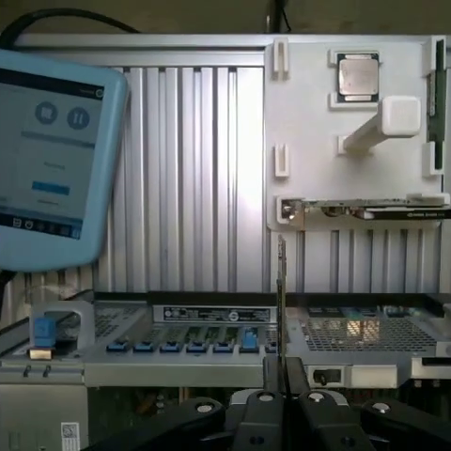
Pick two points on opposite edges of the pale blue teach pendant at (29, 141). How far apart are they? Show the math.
Physical size ≈ 22.6 cm
Edges: (8, 269), (43, 58)
Apparent size = √((43 − 8)² + (269 − 58)²) = 214 px
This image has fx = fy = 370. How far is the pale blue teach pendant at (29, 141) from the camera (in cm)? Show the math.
Depth = focal length × physical size / apparent size = 370 × 22.6 / 214 = 39.1 cm
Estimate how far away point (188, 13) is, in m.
1.25
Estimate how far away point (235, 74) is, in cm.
42.0
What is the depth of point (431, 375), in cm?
27.7
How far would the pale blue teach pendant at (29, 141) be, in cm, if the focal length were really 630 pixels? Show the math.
Depth = focal length × physical size / apparent size = 630 × 22.6 / 214 = 66.5 cm
